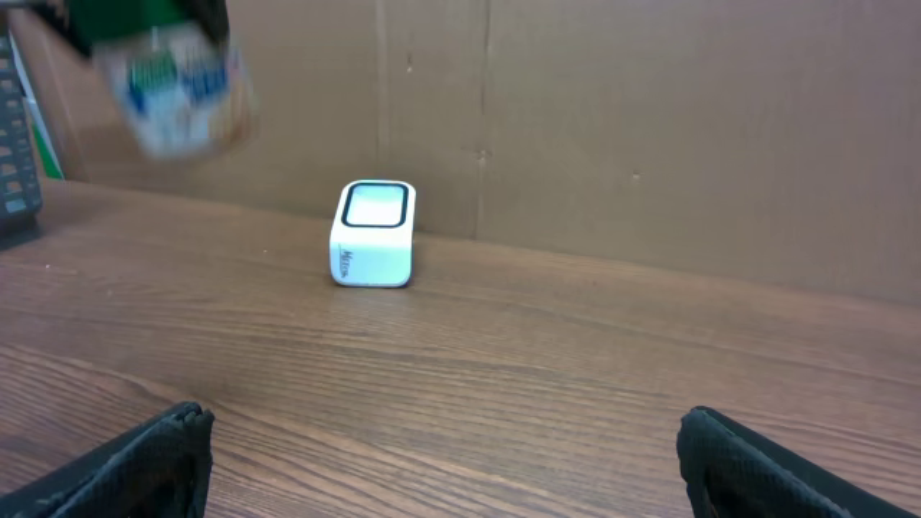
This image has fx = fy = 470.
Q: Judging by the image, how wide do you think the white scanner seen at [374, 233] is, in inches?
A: 3.5
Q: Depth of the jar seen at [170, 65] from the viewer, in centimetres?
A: 22.0
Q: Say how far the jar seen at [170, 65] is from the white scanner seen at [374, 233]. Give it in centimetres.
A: 30.1
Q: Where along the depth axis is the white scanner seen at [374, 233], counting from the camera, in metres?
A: 0.510
